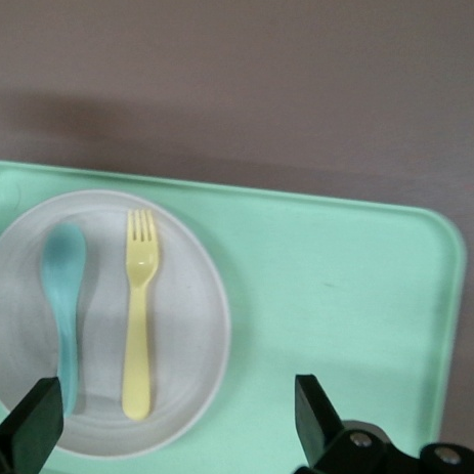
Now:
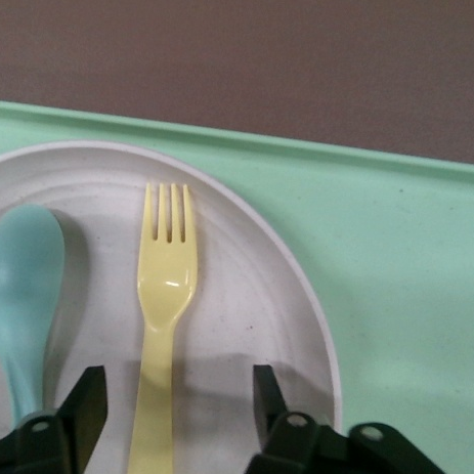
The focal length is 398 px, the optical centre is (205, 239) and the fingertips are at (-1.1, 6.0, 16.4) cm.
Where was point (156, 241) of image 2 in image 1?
[135, 240]
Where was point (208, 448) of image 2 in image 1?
[168, 356]
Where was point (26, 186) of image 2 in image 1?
[62, 213]
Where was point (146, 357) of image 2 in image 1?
[132, 305]
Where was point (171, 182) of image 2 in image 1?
[141, 209]
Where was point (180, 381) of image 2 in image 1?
[151, 317]
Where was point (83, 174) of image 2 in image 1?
[94, 205]
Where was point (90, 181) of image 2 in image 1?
[98, 209]
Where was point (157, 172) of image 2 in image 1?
[133, 204]
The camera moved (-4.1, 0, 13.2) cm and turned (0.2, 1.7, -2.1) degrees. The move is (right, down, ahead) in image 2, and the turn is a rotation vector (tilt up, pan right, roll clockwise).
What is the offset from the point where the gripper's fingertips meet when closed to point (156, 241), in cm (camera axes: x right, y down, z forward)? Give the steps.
Match in image 1: (135, 240)
Lens distortion: small
With the camera's turn undone = (135, 240) rotated by (-0.2, -1.7, 2.1) degrees = (123, 239)
Shift in x = 123 - 156 = -33 px
Pixels from centre = 123 - 205 = -82 px
Depth = (focal length · move right - pixels from centre · move ahead) / shift = (398 · (-4.1) - (-82) · 13.2) / (-33) = (-1631.8 - (-1082.4)) / (-33) = -549.4 / (-33) = 16.6 cm
Right of the camera = (x - centre x) · depth / focal length = (156 - 205) · 16.6 / 398 = -2.0 cm
Down from the camera = (y - centre y) · depth / focal length = (241 - 239) · 16.6 / 398 = 0.1 cm
From the fingertips = (right, down, depth) - fingertips = (-2.0, 0.1, 16.6) - (-1.1, 6.0, 16.4) = (-0.9, -5.9, 0.2) cm
Would closing now pinch that exact spot? no
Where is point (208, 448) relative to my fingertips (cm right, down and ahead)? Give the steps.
Match in image 1: (168, 356)
Lens distortion: small
With the camera's turn undone = (168, 356) rotated by (-0.2, -1.7, 2.1) degrees = (152, 356)
Shift in y = 356 - 448 = -92 px
Pixels from centre = 356 - 239 = 117 px
Depth = (focal length · move down - pixels from centre · move ahead) / shift = (398 · 0 - 117 · 13.2) / (-92) = (0 - 1544.4) / (-92) = -1544.4 / (-92) = 16.8 cm
Right of the camera = (x - centre x) · depth / focal length = (208 - 205) · 16.8 / 398 = 0.1 cm
Down from the camera = (y - centre y) · depth / focal length = (448 - 239) · 16.8 / 398 = 8.8 cm
From the fingertips = (right, down, depth) - fingertips = (0.1, 8.8, 16.8) - (-1.1, 6.0, 16.4) = (1.2, 2.8, 0.4) cm
Would closing now pinch that exact spot? no
